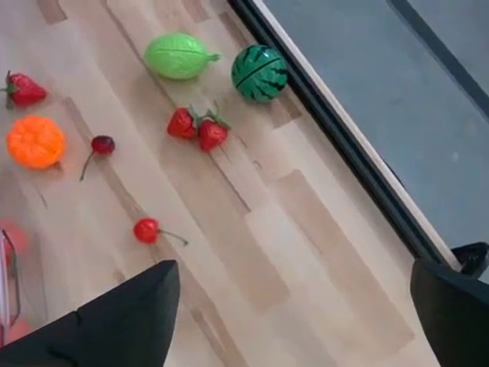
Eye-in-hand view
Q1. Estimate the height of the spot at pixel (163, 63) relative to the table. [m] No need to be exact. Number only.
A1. 0.03

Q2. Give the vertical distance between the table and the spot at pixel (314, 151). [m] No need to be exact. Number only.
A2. 0.00

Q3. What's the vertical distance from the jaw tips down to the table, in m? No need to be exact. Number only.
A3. 0.30

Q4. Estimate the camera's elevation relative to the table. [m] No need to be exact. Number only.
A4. 0.40

